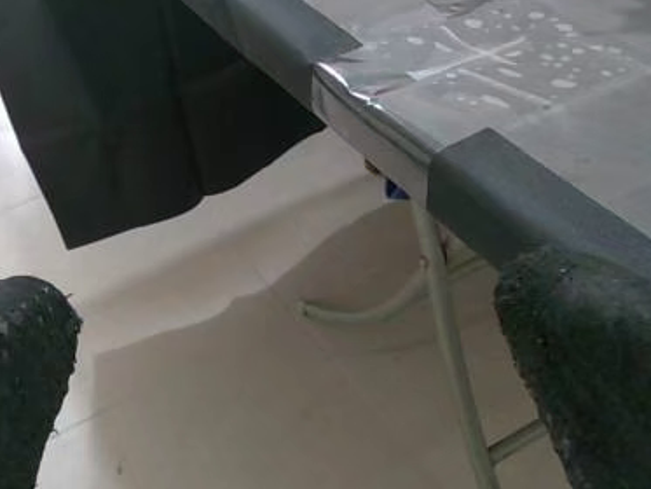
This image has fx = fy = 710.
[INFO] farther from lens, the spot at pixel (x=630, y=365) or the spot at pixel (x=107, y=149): the spot at pixel (x=107, y=149)
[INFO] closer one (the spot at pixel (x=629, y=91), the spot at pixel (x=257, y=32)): the spot at pixel (x=629, y=91)
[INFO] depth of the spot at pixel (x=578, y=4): 23 cm
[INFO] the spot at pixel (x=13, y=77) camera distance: 79 cm
